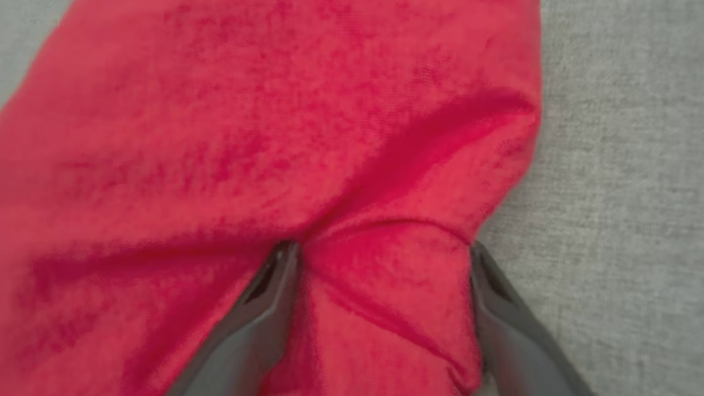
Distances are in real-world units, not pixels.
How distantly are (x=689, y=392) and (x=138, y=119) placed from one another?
12.4cm

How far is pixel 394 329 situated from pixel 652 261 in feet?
0.19

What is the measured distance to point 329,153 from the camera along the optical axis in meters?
0.09

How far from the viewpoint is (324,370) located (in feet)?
0.27

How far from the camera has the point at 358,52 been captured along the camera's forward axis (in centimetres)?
9.2

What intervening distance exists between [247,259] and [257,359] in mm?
26

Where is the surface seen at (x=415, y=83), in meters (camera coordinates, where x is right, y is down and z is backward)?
(0.015, -0.026, -0.090)

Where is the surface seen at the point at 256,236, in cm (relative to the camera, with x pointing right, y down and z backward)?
(-2.2, 0.9, -9.1)

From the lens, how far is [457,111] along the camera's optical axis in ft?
0.30

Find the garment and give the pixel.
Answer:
(251, 92)

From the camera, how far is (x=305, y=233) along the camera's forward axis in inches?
3.72

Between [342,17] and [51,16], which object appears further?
[51,16]

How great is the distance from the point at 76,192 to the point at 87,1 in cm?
4.8

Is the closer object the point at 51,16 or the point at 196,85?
the point at 196,85

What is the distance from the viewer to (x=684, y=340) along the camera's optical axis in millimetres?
73

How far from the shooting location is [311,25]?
93 mm

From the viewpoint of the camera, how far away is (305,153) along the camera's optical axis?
3.58 inches

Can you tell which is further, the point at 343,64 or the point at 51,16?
the point at 51,16
